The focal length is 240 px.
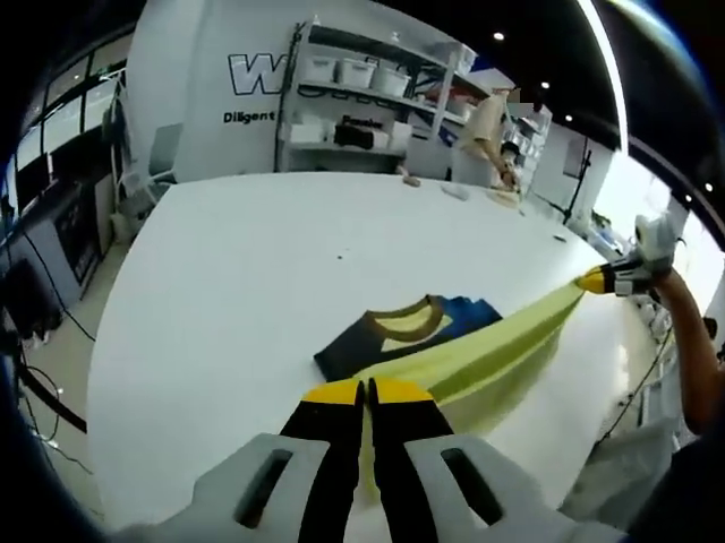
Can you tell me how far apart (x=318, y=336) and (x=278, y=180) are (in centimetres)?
67.9

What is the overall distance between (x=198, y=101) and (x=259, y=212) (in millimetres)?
2098

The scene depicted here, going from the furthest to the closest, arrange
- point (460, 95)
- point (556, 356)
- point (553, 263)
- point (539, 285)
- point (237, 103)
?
1. point (460, 95)
2. point (237, 103)
3. point (553, 263)
4. point (539, 285)
5. point (556, 356)

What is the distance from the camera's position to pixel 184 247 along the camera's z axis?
0.398 m

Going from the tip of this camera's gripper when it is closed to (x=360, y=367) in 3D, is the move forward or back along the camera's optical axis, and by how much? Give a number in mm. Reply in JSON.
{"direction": "forward", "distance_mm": 157}

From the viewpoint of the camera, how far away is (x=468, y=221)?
798 mm

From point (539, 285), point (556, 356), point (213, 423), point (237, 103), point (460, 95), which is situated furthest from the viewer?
point (460, 95)

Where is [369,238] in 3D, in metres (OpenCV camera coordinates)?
(0.005, -0.076, 0.553)

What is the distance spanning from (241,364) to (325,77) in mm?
2094

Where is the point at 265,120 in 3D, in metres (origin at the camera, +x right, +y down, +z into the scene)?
(-1.015, -1.501, 1.894)

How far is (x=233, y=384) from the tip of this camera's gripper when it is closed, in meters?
0.204

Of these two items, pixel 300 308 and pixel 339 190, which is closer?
pixel 300 308

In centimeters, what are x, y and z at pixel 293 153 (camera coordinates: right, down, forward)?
(-74.0, -118.5, 213.2)

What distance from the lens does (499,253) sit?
63.6 cm

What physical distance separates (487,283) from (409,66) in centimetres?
298.2

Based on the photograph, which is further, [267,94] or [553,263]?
[267,94]

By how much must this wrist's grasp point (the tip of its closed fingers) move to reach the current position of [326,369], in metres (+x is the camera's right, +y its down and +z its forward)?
(-0.044, 0.061, 0.131)

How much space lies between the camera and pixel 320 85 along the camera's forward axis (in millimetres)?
1424

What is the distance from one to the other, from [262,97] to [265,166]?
0.759 metres

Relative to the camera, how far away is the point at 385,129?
7.277ft

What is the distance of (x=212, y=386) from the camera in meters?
0.216

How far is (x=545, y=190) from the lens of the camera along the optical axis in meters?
4.072

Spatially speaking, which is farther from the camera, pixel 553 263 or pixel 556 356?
pixel 553 263

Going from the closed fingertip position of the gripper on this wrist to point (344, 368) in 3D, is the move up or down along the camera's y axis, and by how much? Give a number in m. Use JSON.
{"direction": "down", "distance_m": 0.066}

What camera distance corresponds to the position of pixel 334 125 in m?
1.848

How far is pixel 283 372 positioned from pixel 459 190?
1045 mm

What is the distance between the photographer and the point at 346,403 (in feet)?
0.278
